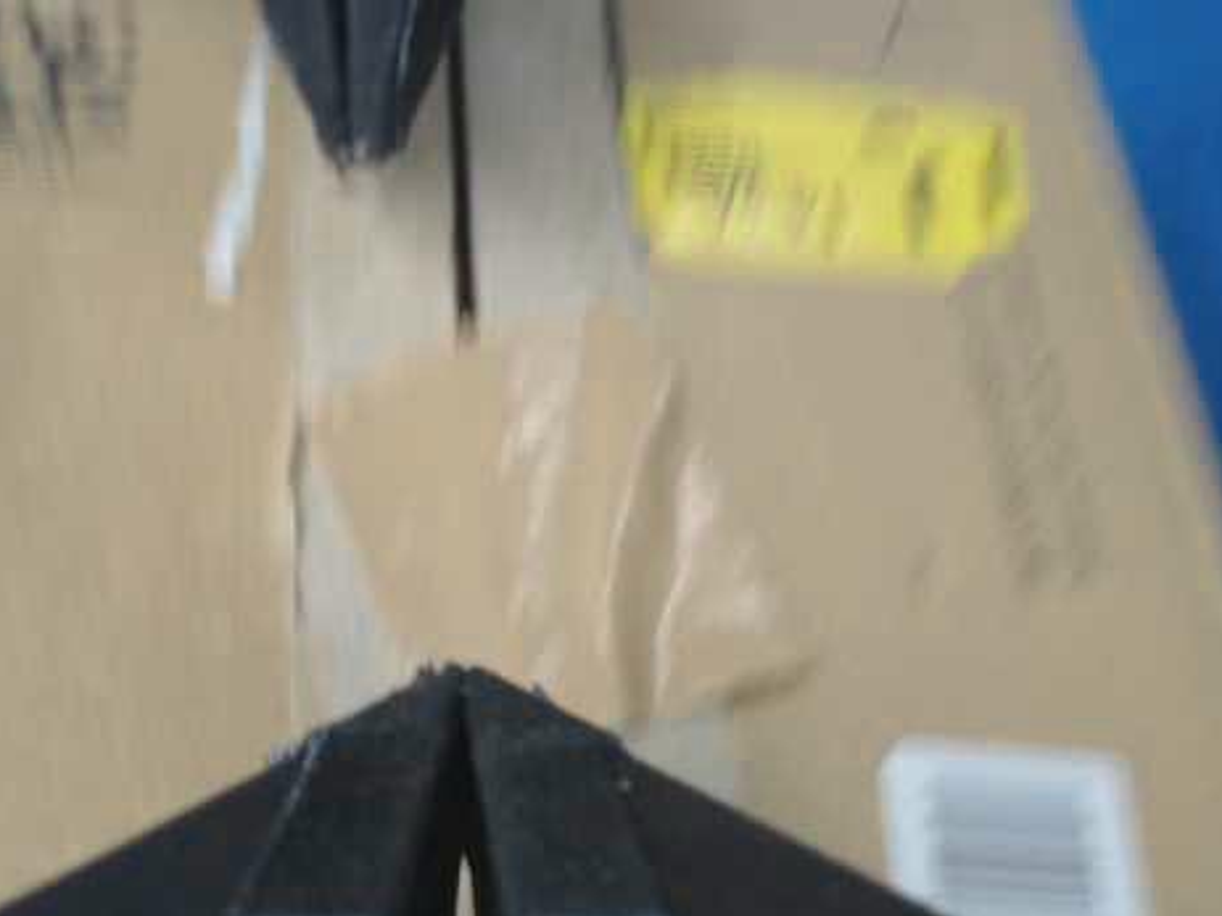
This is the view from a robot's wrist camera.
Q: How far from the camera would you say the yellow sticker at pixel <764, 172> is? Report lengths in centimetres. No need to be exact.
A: 25 cm
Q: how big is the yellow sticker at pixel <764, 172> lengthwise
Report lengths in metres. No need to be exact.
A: 0.06 m
